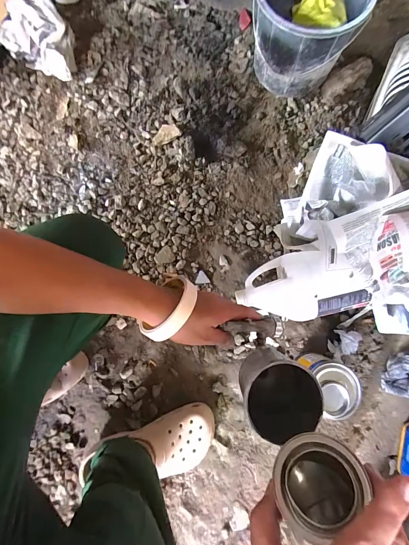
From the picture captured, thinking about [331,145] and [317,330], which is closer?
[331,145]

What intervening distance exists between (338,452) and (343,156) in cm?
53.2

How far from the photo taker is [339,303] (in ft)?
1.923

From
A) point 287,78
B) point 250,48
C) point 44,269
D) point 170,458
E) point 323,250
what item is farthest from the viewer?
point 250,48

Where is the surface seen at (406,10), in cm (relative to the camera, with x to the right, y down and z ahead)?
(49.2, -63.7, 62.8)

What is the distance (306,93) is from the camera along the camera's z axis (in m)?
0.762

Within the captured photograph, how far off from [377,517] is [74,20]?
4.245ft

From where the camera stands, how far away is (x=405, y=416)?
60.4 centimetres

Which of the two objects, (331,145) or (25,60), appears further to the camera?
(25,60)

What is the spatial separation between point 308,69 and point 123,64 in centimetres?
54.2

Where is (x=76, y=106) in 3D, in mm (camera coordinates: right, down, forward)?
(-376, -492, 824)

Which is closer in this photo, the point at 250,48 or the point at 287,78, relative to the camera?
the point at 287,78

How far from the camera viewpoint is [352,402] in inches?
21.63

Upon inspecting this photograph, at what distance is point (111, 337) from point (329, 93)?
0.870 metres

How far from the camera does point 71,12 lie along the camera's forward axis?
891mm

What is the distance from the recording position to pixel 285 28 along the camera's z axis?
0.568 m

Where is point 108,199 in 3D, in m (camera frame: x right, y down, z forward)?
(-0.262, -0.204, 0.780)

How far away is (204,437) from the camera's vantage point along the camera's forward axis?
0.630 metres

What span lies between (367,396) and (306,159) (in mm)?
605

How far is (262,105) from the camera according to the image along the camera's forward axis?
0.798 meters

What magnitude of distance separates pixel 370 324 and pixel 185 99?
2.628 ft

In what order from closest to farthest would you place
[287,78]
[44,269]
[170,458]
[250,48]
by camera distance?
1. [44,269]
2. [170,458]
3. [287,78]
4. [250,48]

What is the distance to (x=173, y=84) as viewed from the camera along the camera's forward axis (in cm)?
80.4
